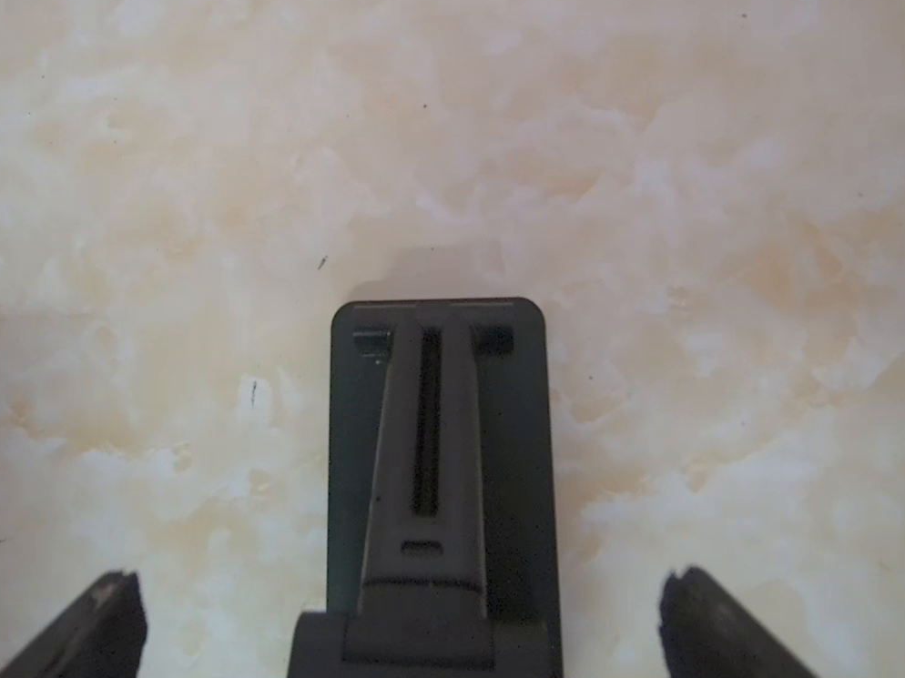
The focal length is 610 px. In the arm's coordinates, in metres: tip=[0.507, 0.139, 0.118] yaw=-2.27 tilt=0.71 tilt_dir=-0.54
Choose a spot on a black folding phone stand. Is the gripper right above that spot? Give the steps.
Black folding phone stand: at (441, 456)
Where the gripper would land: (389, 606)
Error right in the image ≈ 0.006 m
Error up in the image ≈ 0.018 m
Image right, in the arm's axes = (cos(yaw), sin(yaw)) = (cos(-2.27), sin(-2.27)) = (-0.644, -0.765)
Image up, in the arm's axes = (-sin(yaw), cos(yaw)) = (0.765, -0.644)
Move = error right × image right + error up × image up = 0.006 × (-0.644, -0.765) + 0.018 × (0.765, -0.644) = (0.010, -0.016) m
Goal = tip + move = (0.507, 0.139) + (0.010, -0.016) = (0.517, 0.123) m
Distance to move = √(0.010² + (-0.016)²) = 0.019 m
Lined up (within 0.02 m)? 0.019 < 0.02, so yes
